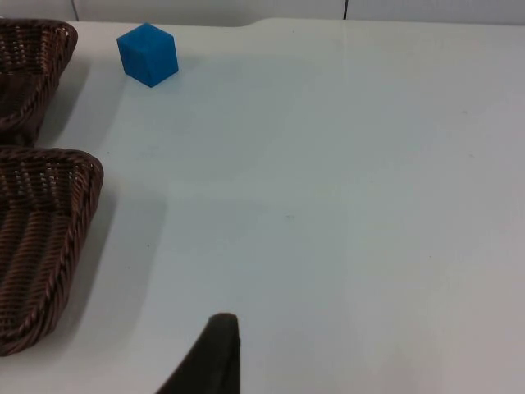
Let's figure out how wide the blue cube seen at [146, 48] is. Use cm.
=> about 7.4cm
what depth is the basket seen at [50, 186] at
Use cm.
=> about 47.1cm
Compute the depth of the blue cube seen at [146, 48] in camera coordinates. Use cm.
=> about 59.3cm
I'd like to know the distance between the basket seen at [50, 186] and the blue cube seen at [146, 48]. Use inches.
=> about 8.6in
